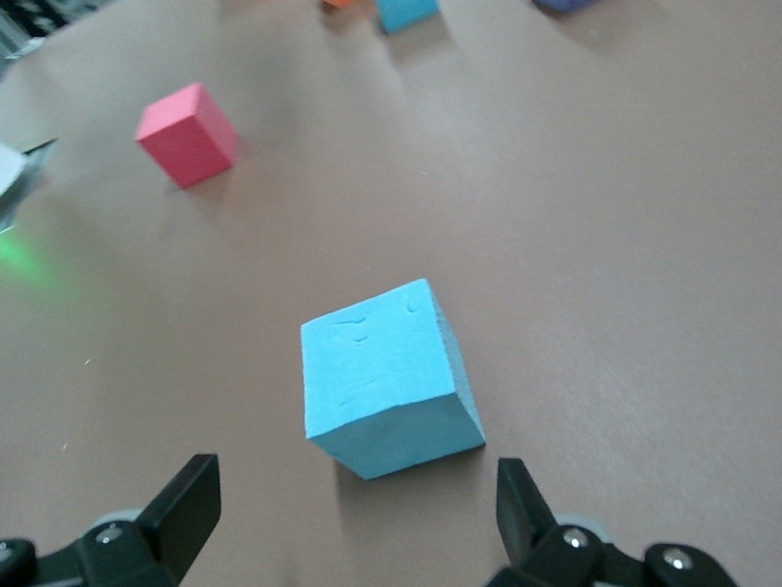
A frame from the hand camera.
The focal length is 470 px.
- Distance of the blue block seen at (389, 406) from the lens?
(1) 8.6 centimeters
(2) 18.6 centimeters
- 2
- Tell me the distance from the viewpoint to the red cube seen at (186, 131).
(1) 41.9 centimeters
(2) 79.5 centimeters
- 1
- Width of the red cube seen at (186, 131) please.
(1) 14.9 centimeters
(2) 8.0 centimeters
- 2
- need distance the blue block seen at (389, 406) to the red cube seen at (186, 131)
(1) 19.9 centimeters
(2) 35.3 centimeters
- 2
